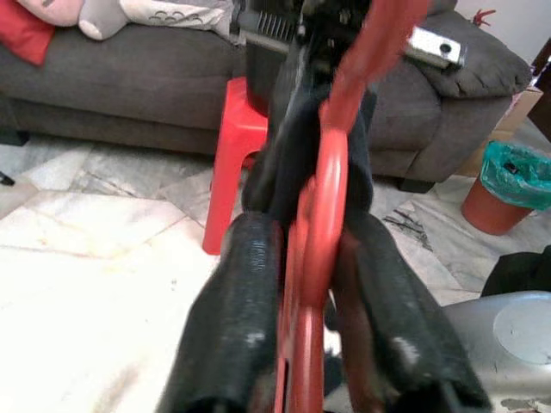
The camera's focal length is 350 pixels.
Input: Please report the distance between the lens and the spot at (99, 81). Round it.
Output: about 1.01m
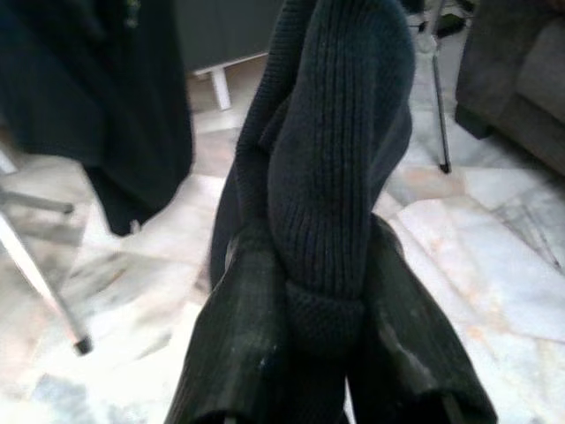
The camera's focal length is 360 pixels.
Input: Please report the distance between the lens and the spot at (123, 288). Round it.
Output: about 0.88m
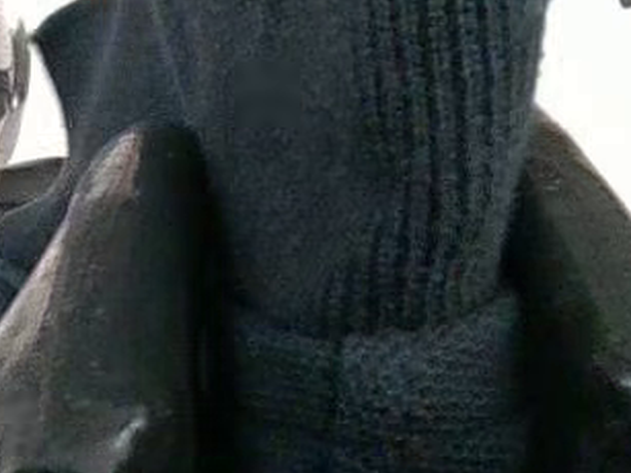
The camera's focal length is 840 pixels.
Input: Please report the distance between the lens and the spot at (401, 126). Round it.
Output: about 0.06m
